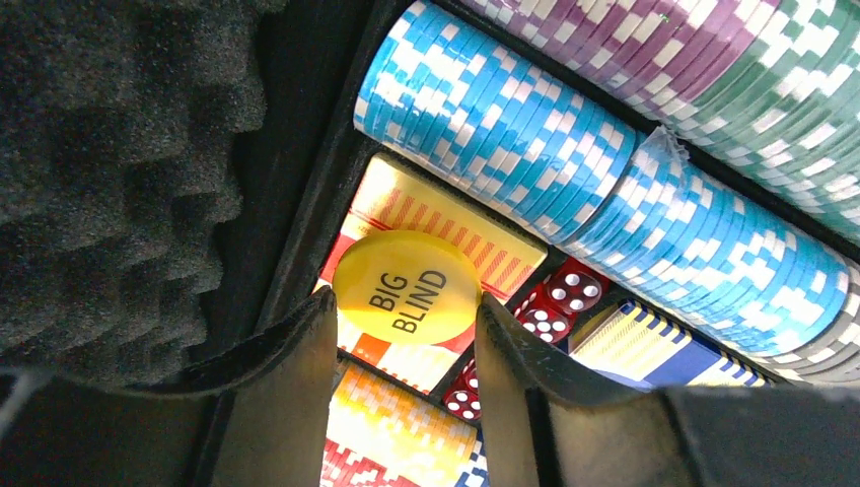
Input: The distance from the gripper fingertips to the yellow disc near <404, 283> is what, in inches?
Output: Approximately 0.4 in
